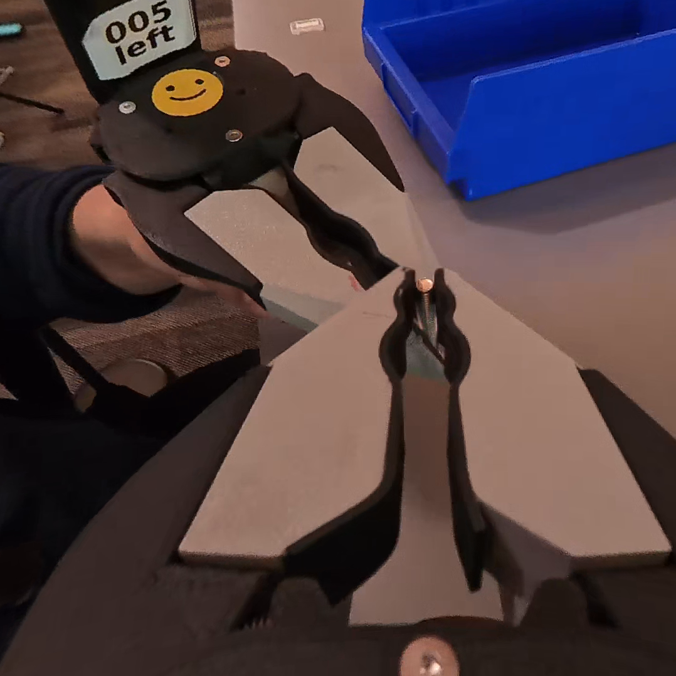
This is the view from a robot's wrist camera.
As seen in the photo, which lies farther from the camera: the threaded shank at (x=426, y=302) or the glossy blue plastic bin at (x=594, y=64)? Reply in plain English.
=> Comparing how far the threaded shank at (x=426, y=302) and the glossy blue plastic bin at (x=594, y=64) are from the camera, the farther is the glossy blue plastic bin.
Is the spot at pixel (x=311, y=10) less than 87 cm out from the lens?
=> Yes
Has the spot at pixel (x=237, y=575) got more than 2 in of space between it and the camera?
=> Yes
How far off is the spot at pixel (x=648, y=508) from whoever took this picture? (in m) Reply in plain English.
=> The depth of the spot at pixel (x=648, y=508) is 0.064 m.
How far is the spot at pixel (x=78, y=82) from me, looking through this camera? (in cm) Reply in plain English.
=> From where the picture was taken, the spot at pixel (x=78, y=82) is about 225.2 cm away.
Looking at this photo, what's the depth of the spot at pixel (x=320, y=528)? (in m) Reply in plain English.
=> Seen from the camera, the spot at pixel (x=320, y=528) lies at a depth of 0.069 m.
